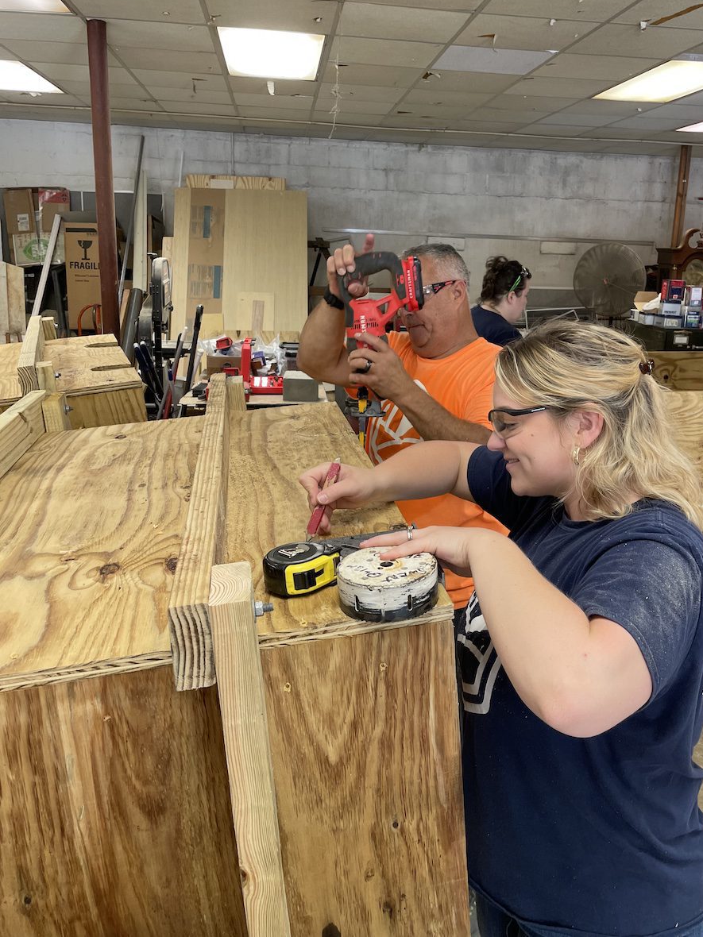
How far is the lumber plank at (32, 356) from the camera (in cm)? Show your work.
Edge pixels: (34, 315), (26, 395)
True size ≈ 19.4 cm
Size in pixels = √((34 - 26)² + (395 - 315)²) = 80 px
Focal length ≈ 690 px
Distance from the camera = focal length · true size / size in pixels = 690 · 19.4 / 80 = 167.3 cm
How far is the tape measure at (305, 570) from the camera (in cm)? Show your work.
Edge pixels: (262, 562), (339, 562)
True size ≈ 8.3 cm
Size in pixels = 339 - 262 = 77 px
Distance from the camera = focal length · true size / size in pixels = 690 · 8.3 / 77 = 74.4 cm
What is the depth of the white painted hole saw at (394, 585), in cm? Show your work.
Edge pixels: (337, 584), (439, 584)
True size ≈ 10.5 cm
Size in pixels = 439 - 337 = 102 px
Distance from the camera = focal length · true size / size in pixels = 690 · 10.5 / 102 = 71.0 cm
